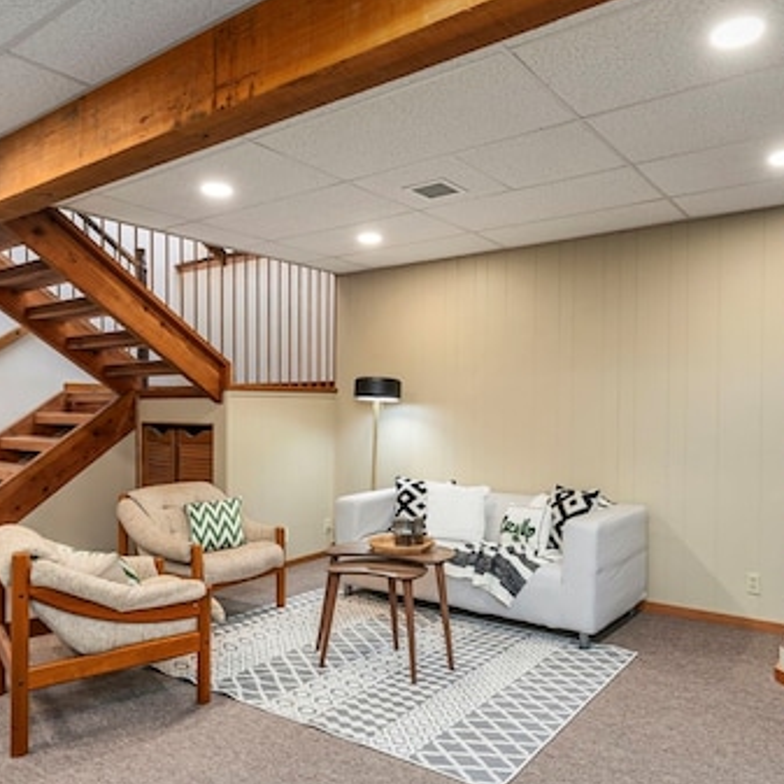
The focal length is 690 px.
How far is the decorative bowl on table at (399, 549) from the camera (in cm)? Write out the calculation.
Edges: (367, 541), (432, 548)
Physical span ≈ 36.7 cm
Apparent span = √((432 - 367)² + (548 - 541)²) = 65 px
Distance from the camera = focal length · physical span / apparent span = 690 · 36.7 / 65 = 389.6 cm
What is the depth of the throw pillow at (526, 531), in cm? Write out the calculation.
Edges: (499, 528), (546, 528)
Physical span ≈ 29.9 cm
Apparent span = 546 - 499 = 47 px
Distance from the camera = focal length · physical span / apparent span = 690 · 29.9 / 47 = 439.0 cm
